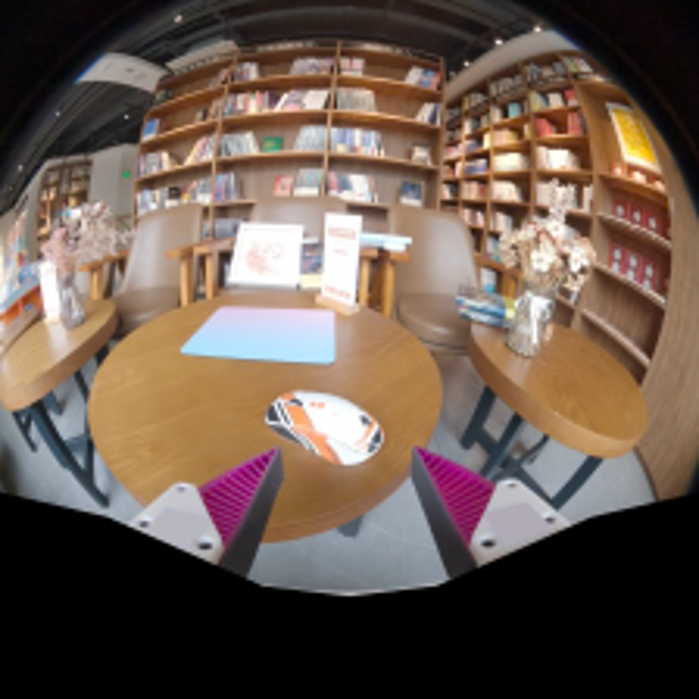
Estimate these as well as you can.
The picture puts the surface at [276, 513] at a depth of 19.6 centimeters.
Between the surface at [248, 216] and the surface at [410, 160], the lens is nearest to the surface at [410, 160].
Of the surface at [581, 363] and the surface at [241, 188], the one in front from the camera's view is the surface at [581, 363].
The distance between the lens and the surface at [241, 244] is 103.8 centimeters.
The z-distance from the camera to the surface at [195, 472] is 21.4 centimeters.
A straight line from the surface at [410, 160] to the surface at [248, 216] would be 138.5 centimeters long.
